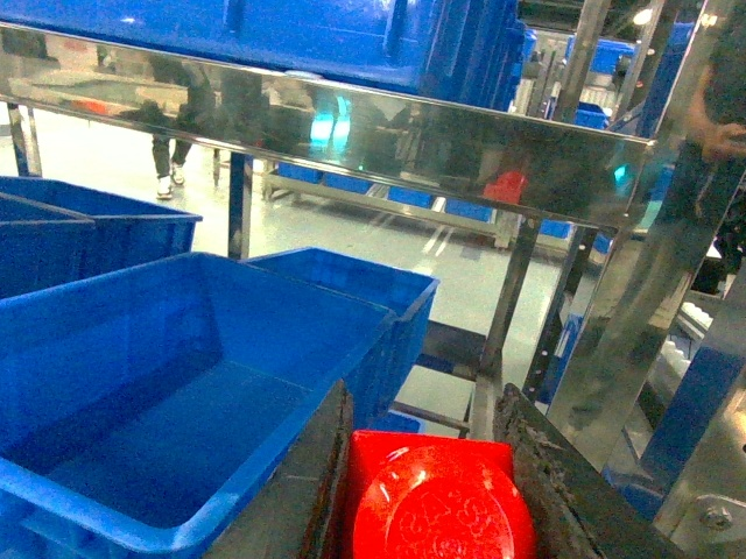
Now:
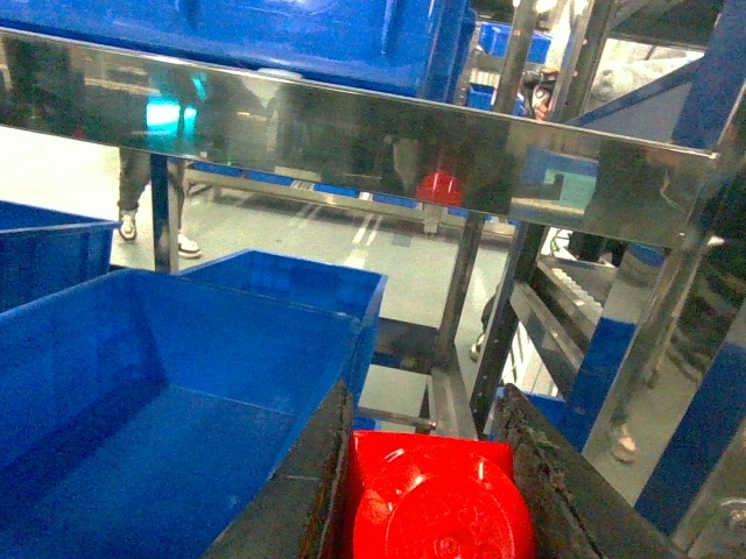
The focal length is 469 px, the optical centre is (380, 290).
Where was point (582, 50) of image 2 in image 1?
[646, 60]
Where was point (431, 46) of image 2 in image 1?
[430, 49]
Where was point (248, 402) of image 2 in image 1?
[291, 381]
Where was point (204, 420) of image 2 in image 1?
[250, 392]
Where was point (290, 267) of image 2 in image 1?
[348, 265]
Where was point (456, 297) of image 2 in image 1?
[507, 308]
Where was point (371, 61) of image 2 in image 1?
[378, 63]
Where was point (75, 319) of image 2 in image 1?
[149, 290]
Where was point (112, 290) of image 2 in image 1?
[182, 268]
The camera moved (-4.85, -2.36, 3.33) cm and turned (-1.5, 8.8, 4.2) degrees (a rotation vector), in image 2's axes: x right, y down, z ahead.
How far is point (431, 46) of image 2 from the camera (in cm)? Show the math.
In image 1: (430, 49)
Lens distortion: small
Corrected for the turn = (430, 49) rotated by (1.5, -8.8, -4.2) degrees = (340, 33)
Disparity in x = 340 - 431 = -91 px
Pixels from centre = 340 - 380 = -40 px
Depth = (focal length * move right - pixels from centre * move ahead) / disparity = (469 * (-4.85) - (-40) * 3.33) / (-91) = (-2274.65 - (-133.2)) / (-91) = -2141.45 / (-91) = 23.5 cm
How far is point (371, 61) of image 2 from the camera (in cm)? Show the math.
In image 1: (378, 63)
Lens distortion: small
Corrected for the turn = (378, 63) rotated by (1.5, -8.8, -4.2) degrees = (287, 47)
Disparity in x = 287 - 371 = -84 px
Pixels from centre = 287 - 380 = -93 px
Depth = (focal length * move right - pixels from centre * move ahead) / disparity = (469 * (-4.85) - (-93) * 3.33) / (-84) = (-2274.65 - (-309.69)) / (-84) = -1964.96 / (-84) = 23.4 cm
